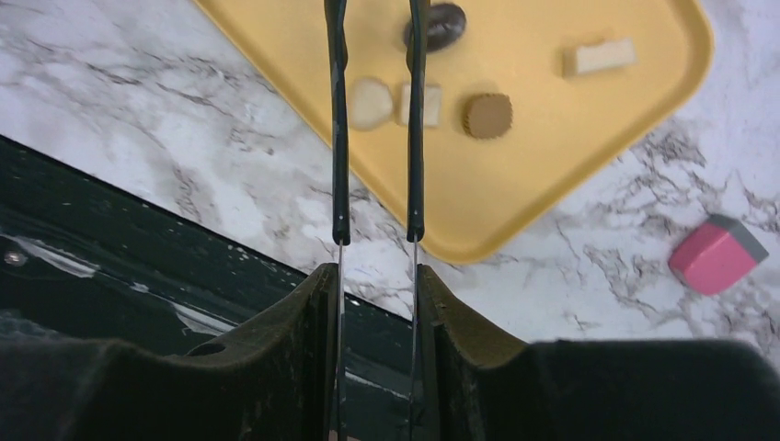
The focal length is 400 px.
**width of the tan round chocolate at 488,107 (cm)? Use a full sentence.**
The physical width of the tan round chocolate at 488,107 comes out to 2.9 centimeters.

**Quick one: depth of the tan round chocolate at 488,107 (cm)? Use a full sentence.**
The estimated depth of the tan round chocolate at 488,107 from the camera is 24.0 centimeters.

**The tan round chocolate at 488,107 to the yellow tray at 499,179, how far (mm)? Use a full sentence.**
The distance of the tan round chocolate at 488,107 from the yellow tray at 499,179 is about 55 millimeters.

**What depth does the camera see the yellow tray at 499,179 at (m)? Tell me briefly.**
The yellow tray at 499,179 sits 0.274 meters from the camera.

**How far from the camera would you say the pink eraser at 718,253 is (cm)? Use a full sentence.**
Looking through the camera, the pink eraser at 718,253 is about 28.1 centimeters away.

